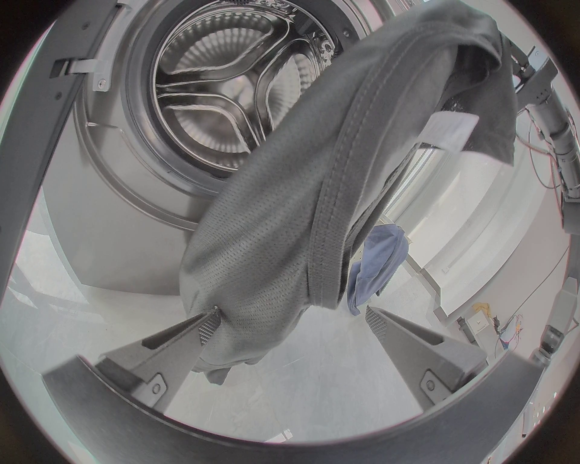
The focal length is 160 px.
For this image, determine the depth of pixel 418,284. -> About 148.5 cm.
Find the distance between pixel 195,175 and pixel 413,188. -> About 223.3 cm.
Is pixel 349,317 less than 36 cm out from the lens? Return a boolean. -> False
